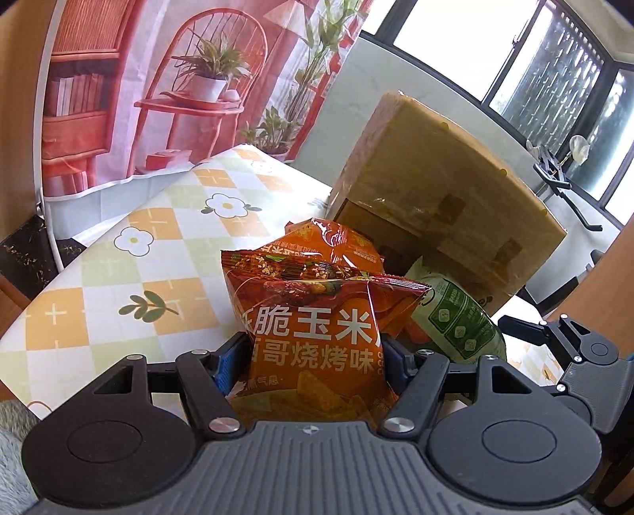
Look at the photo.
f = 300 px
Query: What distance separates point 169,121 from the camera?
a) 77.6 centimeters
b) 161.4 centimeters
Result: a
Query: Is point 468,178 nearer to the camera than point 219,115, or the other way round?
a) point 219,115
b) point 468,178
Result: b
Query: Based on this photo, what's the distance between point 169,121 and point 364,153?
a) 216.1 centimeters
b) 127.4 centimeters
c) 366.6 centimeters
d) 75.1 centimeters
Result: d
Query: What's the depth of point 364,153 in this frame?
a) 58.7 centimeters
b) 33.7 centimeters
c) 19.4 centimeters
d) 11.1 centimeters
Result: b
Query: Estimate the distance that separates point 306,78 and point 219,115.
a) 46.2 centimeters
b) 66.2 centimeters
c) 32.3 centimeters
Result: a
Query: Compared with point 112,429, is point 306,78 closer to the camera?
a) No
b) Yes
Result: a
Query: Along the viewing direction, how far away is point 527,425?
a) 1.3 centimeters
b) 2.6 centimeters
c) 0.7 centimeters
d) 4.8 centimeters
Result: d
